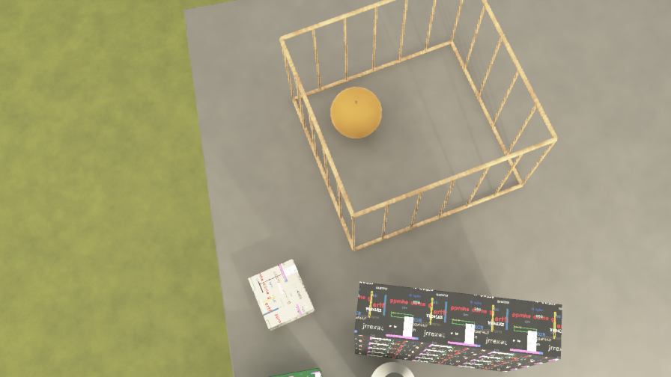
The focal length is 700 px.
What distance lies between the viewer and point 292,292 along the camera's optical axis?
0.999 m

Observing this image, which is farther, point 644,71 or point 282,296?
point 644,71

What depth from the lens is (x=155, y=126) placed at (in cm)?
188.2

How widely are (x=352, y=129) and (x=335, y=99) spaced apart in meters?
0.053

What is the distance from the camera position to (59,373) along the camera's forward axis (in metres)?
1.694

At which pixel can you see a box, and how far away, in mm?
[281, 295], 999 mm

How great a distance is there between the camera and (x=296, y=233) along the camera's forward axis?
1056 millimetres

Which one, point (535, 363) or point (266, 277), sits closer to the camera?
point (535, 363)

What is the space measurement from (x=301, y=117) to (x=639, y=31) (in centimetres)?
57.0

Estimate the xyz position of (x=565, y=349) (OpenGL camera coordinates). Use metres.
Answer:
(0.327, -0.230, -0.993)

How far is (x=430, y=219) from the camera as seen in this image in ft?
3.443

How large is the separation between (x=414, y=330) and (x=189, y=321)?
1.103 meters

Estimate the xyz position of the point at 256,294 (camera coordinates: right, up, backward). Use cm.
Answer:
(-11.3, -15.2, -100.0)

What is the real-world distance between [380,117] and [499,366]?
0.402m

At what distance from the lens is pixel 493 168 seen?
3.534 ft

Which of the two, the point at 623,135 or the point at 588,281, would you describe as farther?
the point at 623,135

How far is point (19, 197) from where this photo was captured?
1833 mm

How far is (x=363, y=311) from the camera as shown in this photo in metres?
0.737
